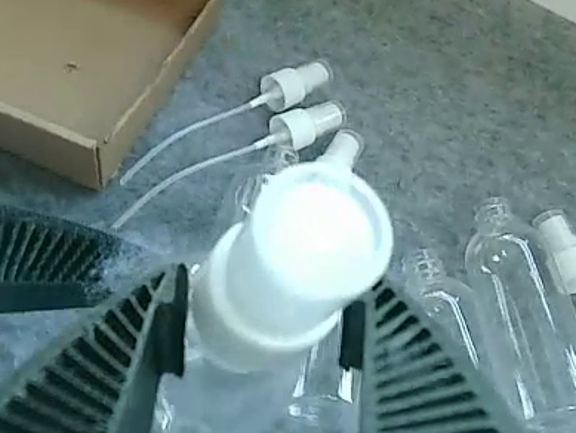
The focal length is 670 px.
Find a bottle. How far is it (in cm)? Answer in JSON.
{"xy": [538, 356], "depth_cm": 32.2}
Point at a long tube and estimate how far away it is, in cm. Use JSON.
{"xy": [182, 174], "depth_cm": 35.2}
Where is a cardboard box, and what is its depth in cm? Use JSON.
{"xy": [43, 30], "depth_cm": 39.3}
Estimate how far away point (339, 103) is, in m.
0.394
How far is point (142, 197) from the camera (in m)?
0.341
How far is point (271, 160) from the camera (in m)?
0.365
